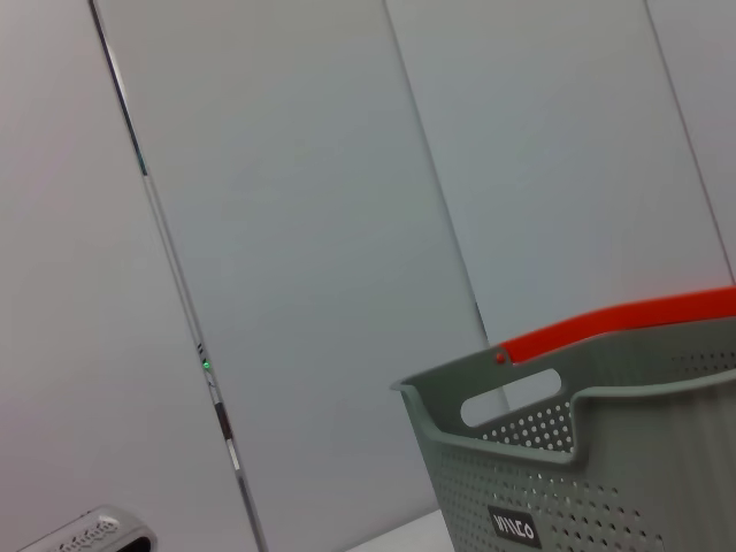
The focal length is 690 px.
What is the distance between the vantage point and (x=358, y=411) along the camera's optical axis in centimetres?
87.3

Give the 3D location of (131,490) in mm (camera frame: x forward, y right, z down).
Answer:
(785, -271, 237)

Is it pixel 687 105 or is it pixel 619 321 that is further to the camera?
pixel 619 321

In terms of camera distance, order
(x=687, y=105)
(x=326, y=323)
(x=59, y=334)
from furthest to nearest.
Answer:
(x=326, y=323), (x=59, y=334), (x=687, y=105)

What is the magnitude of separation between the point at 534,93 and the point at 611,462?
49.4 centimetres

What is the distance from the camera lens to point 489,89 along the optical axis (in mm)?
807

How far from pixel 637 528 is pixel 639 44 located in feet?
1.432

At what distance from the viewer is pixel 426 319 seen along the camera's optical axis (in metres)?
0.916

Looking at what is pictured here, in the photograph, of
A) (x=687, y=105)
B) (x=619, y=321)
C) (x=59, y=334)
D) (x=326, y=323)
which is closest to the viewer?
(x=687, y=105)

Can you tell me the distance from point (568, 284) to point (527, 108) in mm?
197

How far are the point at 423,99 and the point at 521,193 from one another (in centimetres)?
21.7

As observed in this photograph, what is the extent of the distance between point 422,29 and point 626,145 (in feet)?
1.170

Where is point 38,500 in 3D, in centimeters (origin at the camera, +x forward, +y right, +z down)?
(75.6, -36.1, 24.0)

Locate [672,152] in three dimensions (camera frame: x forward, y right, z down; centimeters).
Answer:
(61.0, 25.8, -10.9)

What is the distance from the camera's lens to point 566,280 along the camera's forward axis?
76.8cm

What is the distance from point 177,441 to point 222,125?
1.248 ft

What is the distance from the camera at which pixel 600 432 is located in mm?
345

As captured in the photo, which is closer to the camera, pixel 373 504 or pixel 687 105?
pixel 687 105

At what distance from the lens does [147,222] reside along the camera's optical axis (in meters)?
0.821

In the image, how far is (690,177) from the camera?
0.600 m

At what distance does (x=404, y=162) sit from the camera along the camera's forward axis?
36.65 inches

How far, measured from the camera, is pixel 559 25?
693mm

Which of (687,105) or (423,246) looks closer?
(687,105)
